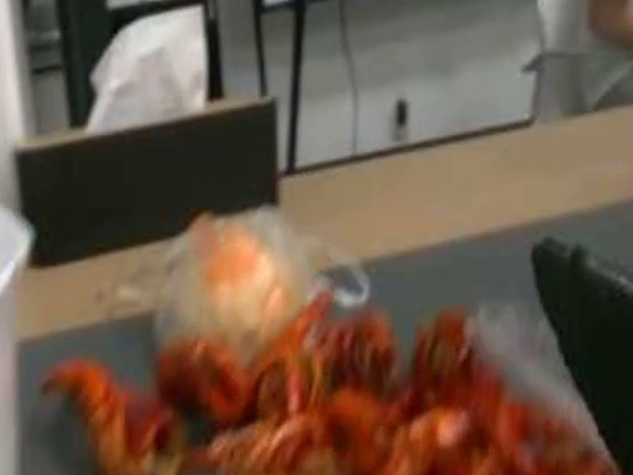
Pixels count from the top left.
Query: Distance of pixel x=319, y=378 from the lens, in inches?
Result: about 13.0 in
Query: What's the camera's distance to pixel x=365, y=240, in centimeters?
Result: about 59.3 cm
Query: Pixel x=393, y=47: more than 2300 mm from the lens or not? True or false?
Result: true
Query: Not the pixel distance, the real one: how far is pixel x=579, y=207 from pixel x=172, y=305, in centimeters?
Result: about 35.7 cm
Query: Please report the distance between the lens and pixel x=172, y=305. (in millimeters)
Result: about 401 mm
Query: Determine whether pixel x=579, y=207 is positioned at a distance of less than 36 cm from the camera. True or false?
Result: false
